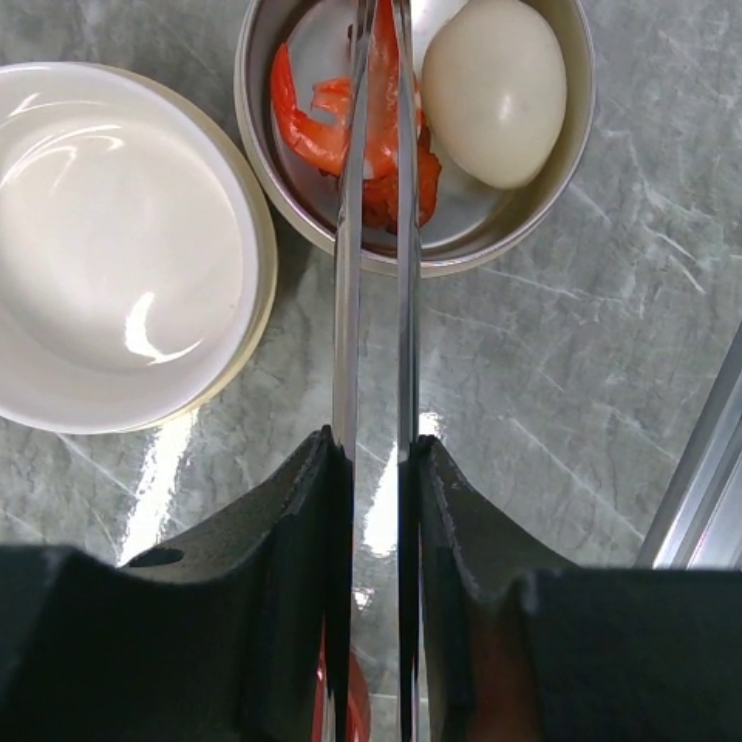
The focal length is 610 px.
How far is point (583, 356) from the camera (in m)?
0.266
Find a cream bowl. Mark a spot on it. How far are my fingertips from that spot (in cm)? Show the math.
Where the fingertips would meet: pixel (378, 446), depth ≈ 14.9 cm
Cream bowl: pixel (93, 255), depth ≈ 21.9 cm
Forward = object depth − fingertip depth = 21.9 − 14.9 = 7.0 cm
Right of the fingertips ≈ -10.7 cm
Down from the fingertips ≈ -6.1 cm
Total distance = √(forward² + right² + down²) = √(7.0² + (-10.7)² + (-6.1)²) = 14.2 cm
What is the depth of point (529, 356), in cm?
26.3
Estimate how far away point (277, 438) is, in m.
0.256
